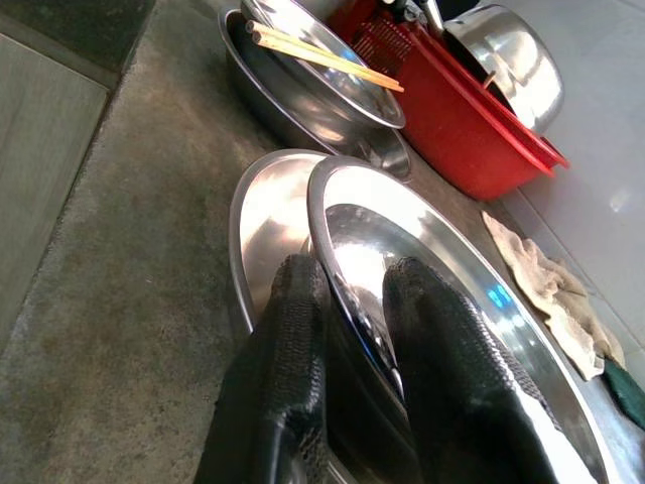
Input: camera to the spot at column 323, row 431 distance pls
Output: 0.061 metres.
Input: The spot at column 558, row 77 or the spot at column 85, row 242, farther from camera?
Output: The spot at column 558, row 77.
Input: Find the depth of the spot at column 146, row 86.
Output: 0.217 metres.
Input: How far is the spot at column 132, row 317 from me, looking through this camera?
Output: 0.128 metres.
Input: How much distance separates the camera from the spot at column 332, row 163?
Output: 0.173 metres.
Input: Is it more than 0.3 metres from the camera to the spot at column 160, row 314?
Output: No.
